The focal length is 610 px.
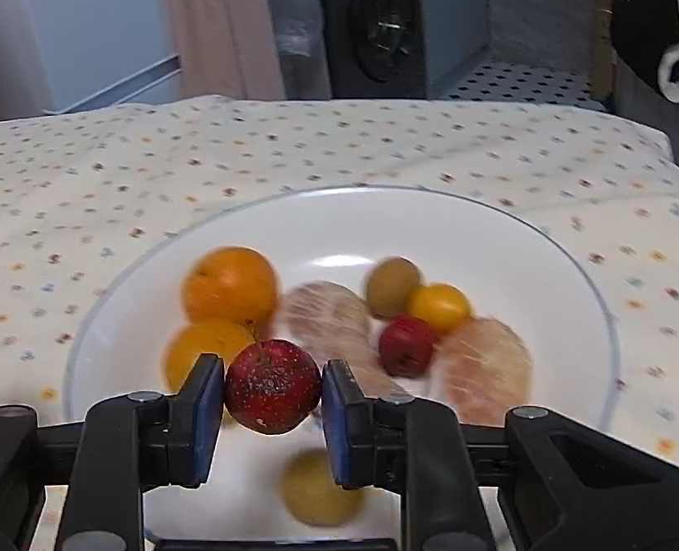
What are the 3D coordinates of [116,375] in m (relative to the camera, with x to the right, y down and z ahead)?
(-0.088, 0.041, 0.233)

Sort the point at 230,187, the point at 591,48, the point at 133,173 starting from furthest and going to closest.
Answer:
the point at 591,48 → the point at 133,173 → the point at 230,187

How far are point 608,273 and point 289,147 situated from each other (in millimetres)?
249

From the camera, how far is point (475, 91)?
235.7cm

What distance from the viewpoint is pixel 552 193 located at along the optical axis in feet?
1.166

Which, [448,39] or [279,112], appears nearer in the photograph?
[279,112]

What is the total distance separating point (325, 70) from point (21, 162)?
1276 mm

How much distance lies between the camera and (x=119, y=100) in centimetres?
112.3

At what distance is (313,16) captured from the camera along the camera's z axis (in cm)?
147.1

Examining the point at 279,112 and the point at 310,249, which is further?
the point at 279,112

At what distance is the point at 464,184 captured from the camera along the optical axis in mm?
375

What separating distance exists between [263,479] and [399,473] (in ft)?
0.428

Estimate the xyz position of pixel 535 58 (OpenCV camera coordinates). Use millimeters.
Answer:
(898, -954, 2543)

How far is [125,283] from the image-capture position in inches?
10.31

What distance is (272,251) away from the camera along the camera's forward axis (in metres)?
0.295

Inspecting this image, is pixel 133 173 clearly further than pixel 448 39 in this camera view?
No

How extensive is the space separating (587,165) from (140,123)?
1.162 ft

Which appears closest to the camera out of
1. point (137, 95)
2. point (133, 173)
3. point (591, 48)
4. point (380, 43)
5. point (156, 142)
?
point (133, 173)

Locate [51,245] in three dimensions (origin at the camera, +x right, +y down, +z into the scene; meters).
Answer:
(-0.181, -0.017, 0.357)

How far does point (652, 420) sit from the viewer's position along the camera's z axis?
214 mm

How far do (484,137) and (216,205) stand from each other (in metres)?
0.196

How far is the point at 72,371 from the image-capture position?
0.215m

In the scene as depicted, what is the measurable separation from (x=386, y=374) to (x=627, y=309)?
0.122 m
